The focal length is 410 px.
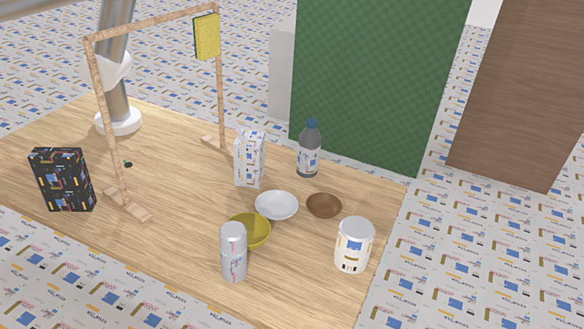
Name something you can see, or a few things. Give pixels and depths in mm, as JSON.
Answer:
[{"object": "sponge", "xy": [206, 36], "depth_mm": 956}, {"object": "bowl", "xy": [276, 204], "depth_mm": 1041}, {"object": "can", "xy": [354, 244], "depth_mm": 828}]

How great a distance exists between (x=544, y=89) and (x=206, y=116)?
193.8 centimetres

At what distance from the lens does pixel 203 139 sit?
1.235 metres

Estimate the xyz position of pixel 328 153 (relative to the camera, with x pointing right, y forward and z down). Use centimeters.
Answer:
(22.1, 250.2, -6.7)

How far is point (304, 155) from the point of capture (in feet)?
3.593

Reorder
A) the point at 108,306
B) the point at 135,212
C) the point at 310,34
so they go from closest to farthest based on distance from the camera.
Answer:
the point at 135,212, the point at 108,306, the point at 310,34

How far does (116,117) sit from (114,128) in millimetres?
36

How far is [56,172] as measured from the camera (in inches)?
35.88

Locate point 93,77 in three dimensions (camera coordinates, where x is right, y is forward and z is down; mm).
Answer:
(-380, 795, -167)

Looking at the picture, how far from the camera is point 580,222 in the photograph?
7.050 ft

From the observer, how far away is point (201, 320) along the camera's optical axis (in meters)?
1.581

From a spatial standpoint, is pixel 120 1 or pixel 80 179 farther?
pixel 120 1

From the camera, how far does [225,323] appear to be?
1.576 meters

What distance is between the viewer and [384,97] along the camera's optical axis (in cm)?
216.7

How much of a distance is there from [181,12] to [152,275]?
0.565 m

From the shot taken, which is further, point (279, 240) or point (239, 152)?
point (239, 152)

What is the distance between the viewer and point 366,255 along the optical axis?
85.8 centimetres

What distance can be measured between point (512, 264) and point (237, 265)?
1.574 meters
